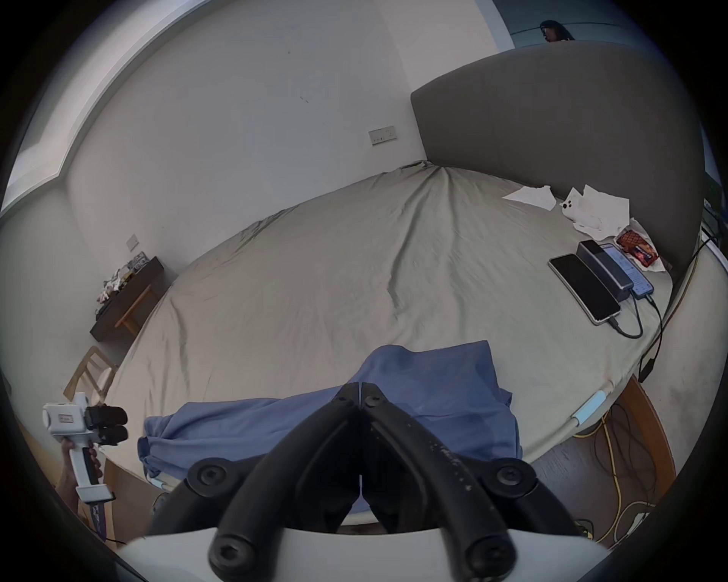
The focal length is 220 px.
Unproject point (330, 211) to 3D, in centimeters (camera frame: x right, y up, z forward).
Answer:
(-15.5, 36.4, 92.5)

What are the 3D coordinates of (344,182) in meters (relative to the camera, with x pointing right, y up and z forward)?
(-0.131, 0.720, 1.306)

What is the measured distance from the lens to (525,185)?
0.57m

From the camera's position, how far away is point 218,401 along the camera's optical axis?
29.4 centimetres

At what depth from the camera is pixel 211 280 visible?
0.80m

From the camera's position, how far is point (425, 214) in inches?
23.24

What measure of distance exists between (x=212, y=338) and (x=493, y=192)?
37.34 inches

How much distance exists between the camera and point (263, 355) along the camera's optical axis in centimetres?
35.7

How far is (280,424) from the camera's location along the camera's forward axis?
226mm

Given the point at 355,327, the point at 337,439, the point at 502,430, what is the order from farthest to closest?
the point at 355,327 > the point at 502,430 > the point at 337,439

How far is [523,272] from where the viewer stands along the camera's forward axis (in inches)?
12.21

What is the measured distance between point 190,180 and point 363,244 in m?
1.44

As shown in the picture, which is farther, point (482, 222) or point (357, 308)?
point (482, 222)

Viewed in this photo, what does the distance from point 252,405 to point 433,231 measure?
0.52 m

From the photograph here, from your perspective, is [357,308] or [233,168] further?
[233,168]

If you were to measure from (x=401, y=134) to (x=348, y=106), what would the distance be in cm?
39.5

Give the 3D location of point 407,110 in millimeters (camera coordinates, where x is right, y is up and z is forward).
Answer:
(280, 1187, 1062)

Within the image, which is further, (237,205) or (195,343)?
(237,205)

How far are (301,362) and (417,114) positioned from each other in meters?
1.47

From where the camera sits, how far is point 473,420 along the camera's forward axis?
0.537 ft

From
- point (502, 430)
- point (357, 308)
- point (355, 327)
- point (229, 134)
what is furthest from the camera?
point (229, 134)

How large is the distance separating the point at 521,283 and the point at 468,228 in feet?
0.72

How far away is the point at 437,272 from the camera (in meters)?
0.38
